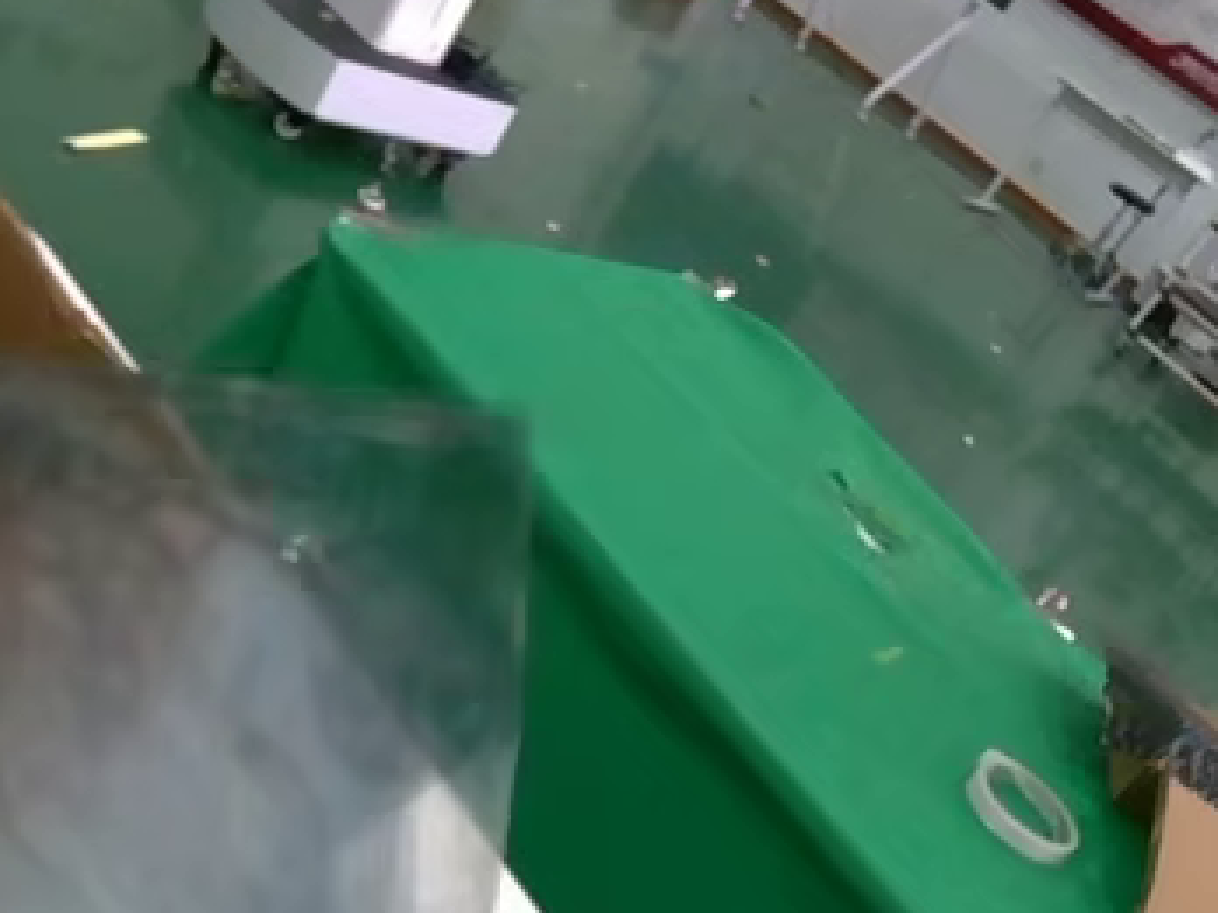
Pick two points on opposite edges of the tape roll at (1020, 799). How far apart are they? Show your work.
Real size ~ 9.8 cm
Opposite edges: (971, 772), (1078, 851)
Size in pixels = sqrt((1078 - 971)**2 + (851 - 772)**2) = 133 px
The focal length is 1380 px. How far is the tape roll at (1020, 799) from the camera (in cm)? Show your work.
Depth = focal length * real size / size in pixels = 1380 * 9.8 / 133 = 101.7 cm
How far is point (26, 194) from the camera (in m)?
2.33
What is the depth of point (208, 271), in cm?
247.4
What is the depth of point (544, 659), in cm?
100.4
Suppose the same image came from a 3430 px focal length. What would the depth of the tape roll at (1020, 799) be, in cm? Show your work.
Depth = focal length * real size / size in pixels = 3430 * 9.8 / 133 = 252.7 cm
